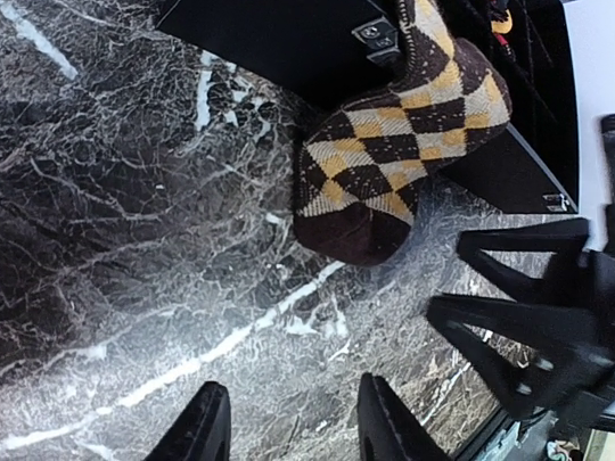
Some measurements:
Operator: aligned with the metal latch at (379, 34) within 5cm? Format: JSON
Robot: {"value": false}
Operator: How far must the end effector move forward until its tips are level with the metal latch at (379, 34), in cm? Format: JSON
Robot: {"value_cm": 6.8}
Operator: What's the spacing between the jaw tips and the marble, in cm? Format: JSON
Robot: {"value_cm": 8.0}
